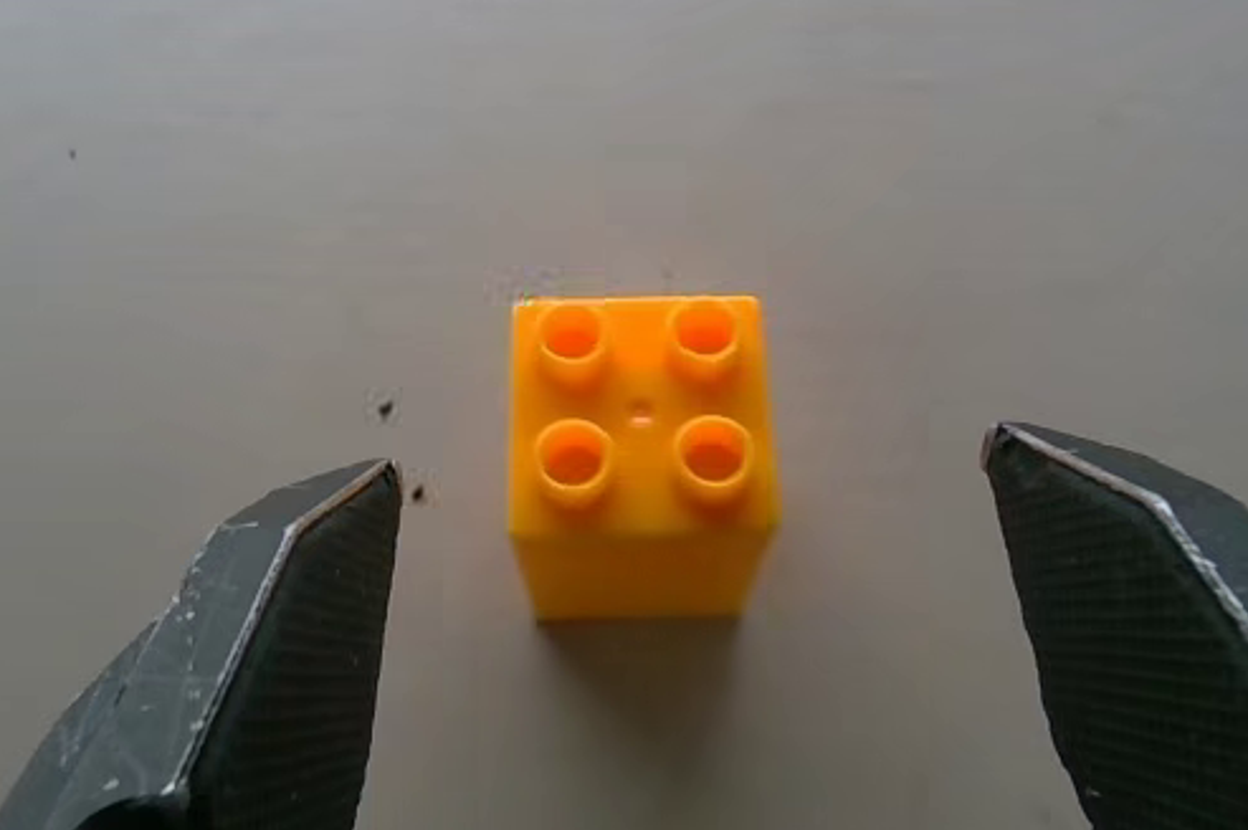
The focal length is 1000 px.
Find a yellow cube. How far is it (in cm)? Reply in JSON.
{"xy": [641, 433], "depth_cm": 11.2}
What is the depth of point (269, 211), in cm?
16.9
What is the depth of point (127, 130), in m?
0.176
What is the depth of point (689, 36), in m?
0.186
